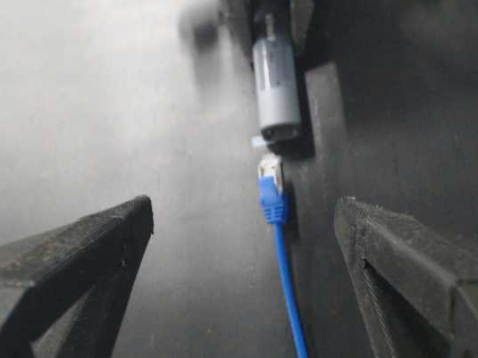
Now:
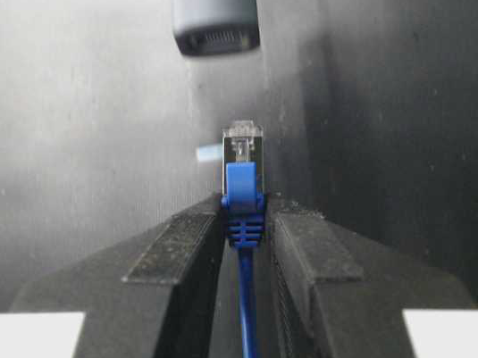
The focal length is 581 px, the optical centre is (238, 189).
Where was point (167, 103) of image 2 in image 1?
[224, 88]
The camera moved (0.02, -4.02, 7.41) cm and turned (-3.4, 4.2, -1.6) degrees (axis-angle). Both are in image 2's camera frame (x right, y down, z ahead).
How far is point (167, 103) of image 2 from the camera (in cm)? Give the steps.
Same point in image 1: (224, 88)
Lens distortion: small
Without the rotation = (224, 88) rotated by (3.4, -4.2, 1.6) degrees = (184, 51)
Disparity in y = 51 - 103 = -52 px
Pixels from centre = 51 - 189 = -138 px
Depth = (focal length * move down - pixels from centre * move ahead) / disparity = (581 * (-4.02) - (-138) * 7.41) / (-52) = (-2335.62 - (-1022.58)) / (-52) = -1313.04 / (-52) = 25.3 cm
